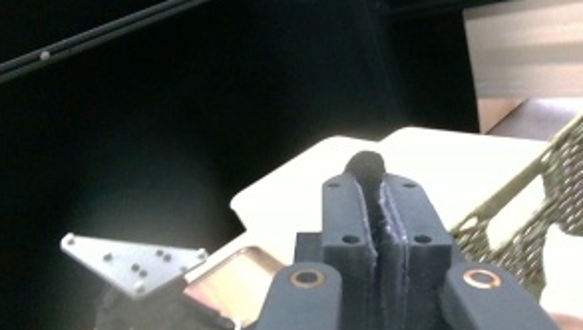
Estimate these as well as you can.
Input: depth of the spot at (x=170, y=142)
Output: about 141.9 centimeters
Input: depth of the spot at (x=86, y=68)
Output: about 127.5 centimeters
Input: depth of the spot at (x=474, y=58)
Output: about 175.0 centimeters
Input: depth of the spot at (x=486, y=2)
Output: about 119.7 centimeters
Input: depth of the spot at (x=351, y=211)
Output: about 9.0 centimeters
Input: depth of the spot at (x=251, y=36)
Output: about 151.5 centimeters
